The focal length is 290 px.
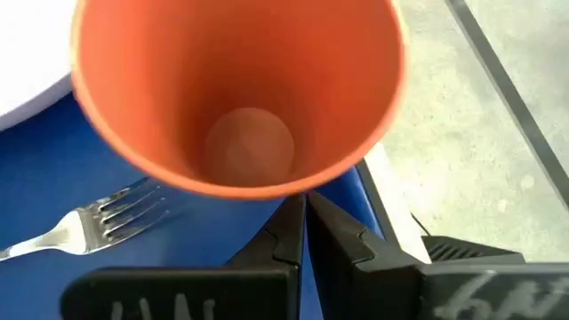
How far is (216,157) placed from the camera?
0.149 meters

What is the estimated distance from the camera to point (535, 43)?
48.27 inches

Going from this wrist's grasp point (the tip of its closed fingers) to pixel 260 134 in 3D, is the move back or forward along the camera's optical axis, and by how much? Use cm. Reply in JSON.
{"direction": "forward", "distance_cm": 4.4}

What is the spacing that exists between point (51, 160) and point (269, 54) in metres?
0.141

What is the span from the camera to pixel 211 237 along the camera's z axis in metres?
0.161

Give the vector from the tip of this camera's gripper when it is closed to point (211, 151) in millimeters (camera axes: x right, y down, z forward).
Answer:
(-48, -22, 40)

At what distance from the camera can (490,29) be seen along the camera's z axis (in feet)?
4.005

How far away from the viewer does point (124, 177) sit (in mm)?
164

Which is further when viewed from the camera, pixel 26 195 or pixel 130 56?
pixel 26 195

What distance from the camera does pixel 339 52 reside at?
96mm

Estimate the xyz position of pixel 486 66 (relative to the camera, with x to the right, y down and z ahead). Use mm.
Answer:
(815, -370, 1155)

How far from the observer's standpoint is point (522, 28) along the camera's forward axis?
4.070ft

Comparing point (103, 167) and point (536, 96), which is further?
point (536, 96)

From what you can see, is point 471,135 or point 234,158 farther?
point 471,135

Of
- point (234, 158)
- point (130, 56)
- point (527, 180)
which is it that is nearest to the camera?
point (130, 56)

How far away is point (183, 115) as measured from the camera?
11.8cm

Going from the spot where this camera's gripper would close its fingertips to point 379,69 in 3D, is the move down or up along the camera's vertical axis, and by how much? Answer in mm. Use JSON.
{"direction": "up", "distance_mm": 42}

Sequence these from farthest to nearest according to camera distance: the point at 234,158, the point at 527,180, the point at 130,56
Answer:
the point at 527,180
the point at 234,158
the point at 130,56

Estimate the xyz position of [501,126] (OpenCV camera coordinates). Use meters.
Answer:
(0.815, -0.118, 1.074)

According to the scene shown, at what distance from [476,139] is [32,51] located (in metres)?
1.220

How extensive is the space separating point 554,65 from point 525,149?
0.452 meters

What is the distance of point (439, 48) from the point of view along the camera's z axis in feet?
3.799

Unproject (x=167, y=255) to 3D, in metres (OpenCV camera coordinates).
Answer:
(-0.063, 0.053, 0.156)

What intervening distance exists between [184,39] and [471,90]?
50.59 inches

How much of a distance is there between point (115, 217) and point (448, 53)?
4.358ft

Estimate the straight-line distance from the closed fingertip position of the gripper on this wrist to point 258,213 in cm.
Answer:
6.5

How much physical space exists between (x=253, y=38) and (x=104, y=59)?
2.27 inches
